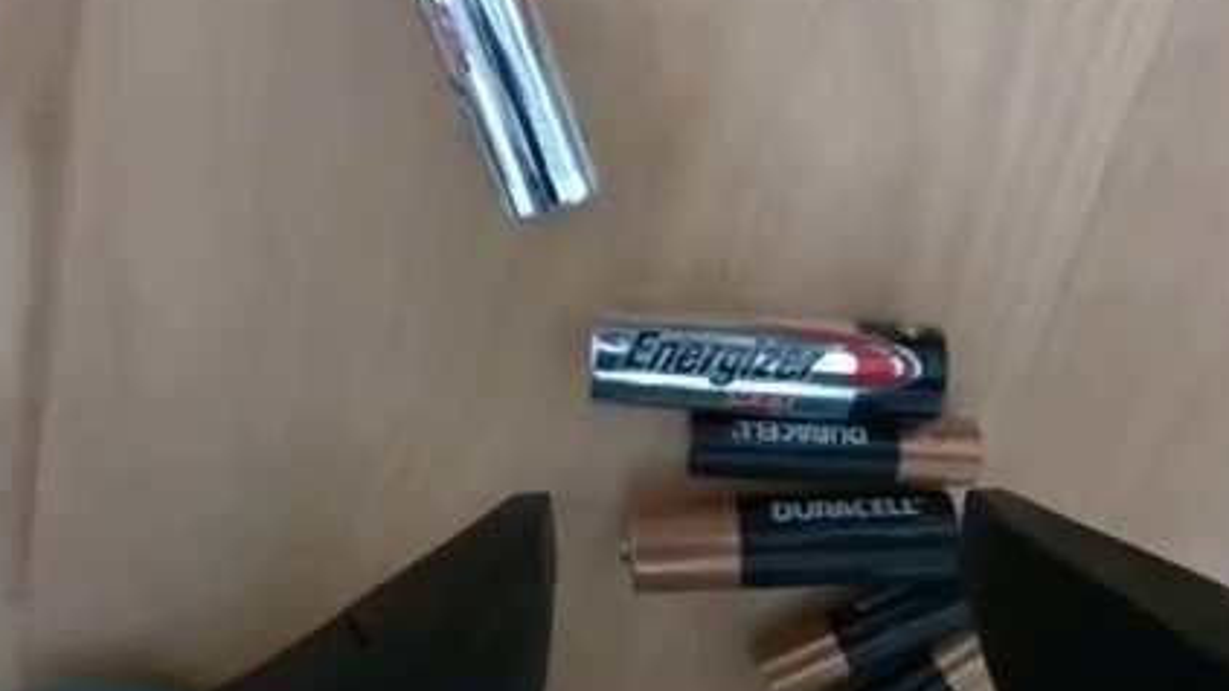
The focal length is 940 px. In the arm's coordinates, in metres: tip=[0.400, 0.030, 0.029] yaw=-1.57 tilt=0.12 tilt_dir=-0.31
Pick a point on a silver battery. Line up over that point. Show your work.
Silver battery: pixel (768, 364)
Going straight down, the gripper lands at: (739, 460)
Gap right in the image ≈ 0.003 m
Gap up in the image ≈ 0.015 m
Image right, in the arm's axes = (cos(yaw), sin(yaw)) = (cos(-1.57), sin(-1.57)) = (0.001, -1.000)
Image up, in the arm's axes = (-sin(yaw), cos(yaw)) = (1.000, 0.001)
Move = gap right × image right + gap up × image up = 0.003 × (0.001, -1.000) + 0.015 × (1.000, 0.001) = (0.015, -0.003) m
New position = tip + move = (0.400, 0.030) + (0.015, -0.003) = (0.415, 0.027) m
Length of the move = √(0.015² + (-0.003)²) = 0.015 m
Already lined up (within 0.02 m)? 0.015 < 0.02, so yes
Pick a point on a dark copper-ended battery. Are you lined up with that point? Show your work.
Dark copper-ended battery: pixel (794, 538)
Going straight down, the gripper lands at: (739, 460)
Gap right in the image ≈ 0.007 m
Gap up in the image ≈ -0.011 m
Image right, in the arm's axes = (cos(yaw), sin(yaw)) = (cos(-1.57), sin(-1.57)) = (0.001, -1.000)
Image up, in the arm's axes = (-sin(yaw), cos(yaw)) = (1.000, 0.001)
Move = gap right × image right + gap up × image up = 0.007 × (0.001, -1.000) + (-0.011) × (1.000, 0.001) = (-0.011, -0.007) m
New position = tip + move = (0.400, 0.030) + (-0.011, -0.007) = (0.389, 0.023) m
Length of the move = √((-0.011)² + (-0.007)²) = 0.013 m
Lined up (within 0.02 m)? 0.013 < 0.02, so yes
